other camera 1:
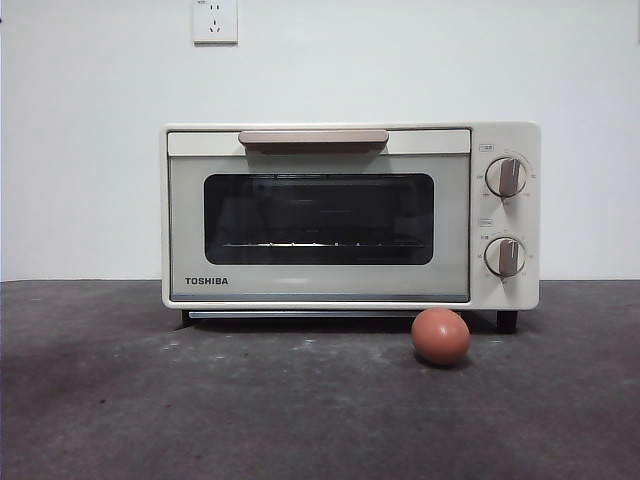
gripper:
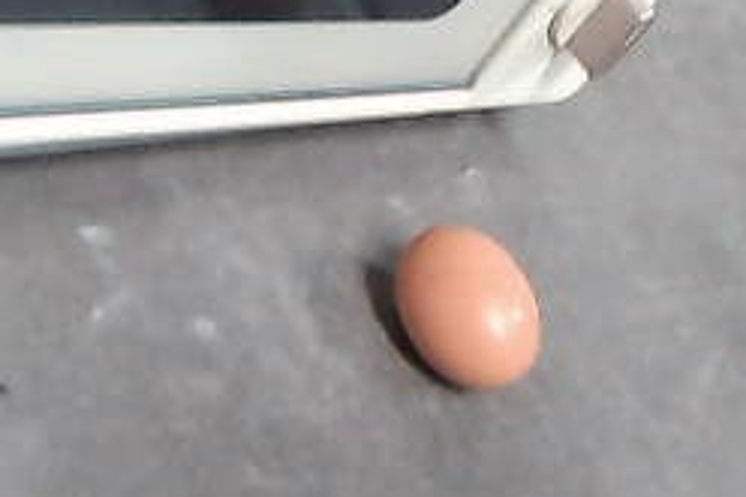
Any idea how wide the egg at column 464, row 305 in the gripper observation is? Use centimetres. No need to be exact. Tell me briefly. The egg at column 464, row 305 in the gripper observation measures 5 cm across.
